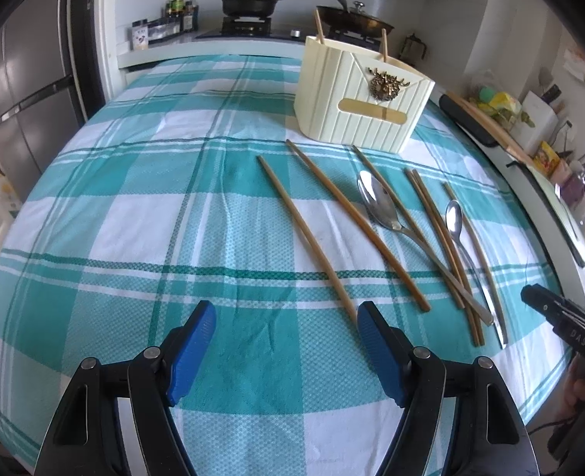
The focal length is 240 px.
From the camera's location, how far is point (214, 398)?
11.1cm

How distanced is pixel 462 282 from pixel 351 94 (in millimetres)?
233

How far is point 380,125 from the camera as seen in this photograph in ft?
0.879

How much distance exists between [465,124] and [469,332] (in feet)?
1.902

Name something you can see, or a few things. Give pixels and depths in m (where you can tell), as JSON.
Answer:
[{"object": "fridge", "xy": [24, 94]}, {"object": "pot", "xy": [248, 3]}, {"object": "cream utensil holder", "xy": [360, 99], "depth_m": 0.236}, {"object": "teal checked tablecloth", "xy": [132, 218], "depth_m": 0.176}]

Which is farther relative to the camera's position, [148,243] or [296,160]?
[296,160]

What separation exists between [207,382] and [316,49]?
12.80 inches

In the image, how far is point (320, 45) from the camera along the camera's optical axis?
19.6 cm

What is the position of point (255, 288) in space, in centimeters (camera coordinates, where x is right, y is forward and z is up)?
(-2.5, 16.0, -3.4)

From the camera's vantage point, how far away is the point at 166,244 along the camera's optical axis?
16.7cm

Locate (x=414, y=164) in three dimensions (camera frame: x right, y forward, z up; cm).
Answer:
(17.6, 30.1, 10.6)

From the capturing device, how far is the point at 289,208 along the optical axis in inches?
8.13

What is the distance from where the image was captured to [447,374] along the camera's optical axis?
2.44 inches

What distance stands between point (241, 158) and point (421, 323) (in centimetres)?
23.2

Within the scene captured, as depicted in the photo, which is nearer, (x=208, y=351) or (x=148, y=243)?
(x=208, y=351)

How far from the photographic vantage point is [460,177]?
12.58 inches

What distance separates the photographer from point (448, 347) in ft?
0.493

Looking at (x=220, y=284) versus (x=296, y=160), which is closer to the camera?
(x=220, y=284)
